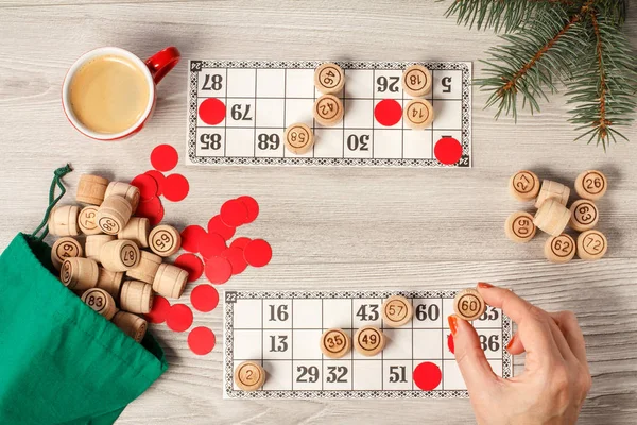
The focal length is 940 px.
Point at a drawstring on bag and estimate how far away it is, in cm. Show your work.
Pixel: (52, 201)
Edge pixels: (37, 240), (67, 164)
Size in the image = √((67 − 37)² + (240 − 164)²) = 82 px
Physical size ≈ 5.6 cm
Depth = focal length × physical size / size in the image = 940 × 5.6 / 82 = 64.2 cm
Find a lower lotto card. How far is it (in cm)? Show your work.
Pixel: (351, 373)
Edge pixels: (224, 339), (511, 356)
Size in the image = √((511 − 224)² + (356 − 339)²) = 288 px
Physical size ≈ 19.5 cm
Depth = focal length × physical size / size in the image = 940 × 19.5 / 288 = 63.6 cm
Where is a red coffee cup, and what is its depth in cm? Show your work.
Pixel: (150, 79)
Edge pixels: (67, 118), (179, 53)
Size in the image = √((179 − 67)² + (118 − 53)²) = 129 px
Physical size ≈ 8.5 cm
Depth = focal length × physical size / size in the image = 940 × 8.5 / 129 = 61.9 cm
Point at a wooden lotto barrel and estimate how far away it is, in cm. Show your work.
Pixel: (114, 215)
Edge pixels: (105, 233), (122, 197)
Size in the image = √((122 − 105)² + (233 − 197)²) = 40 px
Physical size ≈ 2.6 cm
Depth = focal length × physical size / size in the image = 940 × 2.6 / 40 = 61.1 cm
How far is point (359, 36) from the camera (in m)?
0.650
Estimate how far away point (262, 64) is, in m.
0.647
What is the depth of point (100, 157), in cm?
64.6
